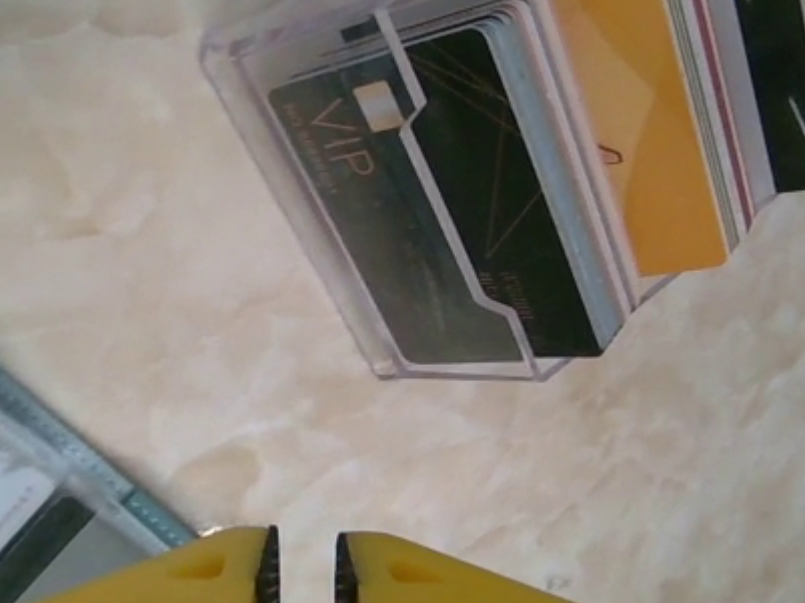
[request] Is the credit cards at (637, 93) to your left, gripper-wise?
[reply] no
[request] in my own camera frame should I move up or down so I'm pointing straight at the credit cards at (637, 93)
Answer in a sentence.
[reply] The gripper should go up.
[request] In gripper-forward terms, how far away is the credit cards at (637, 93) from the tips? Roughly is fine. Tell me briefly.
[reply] About 11 centimetres, forward only.
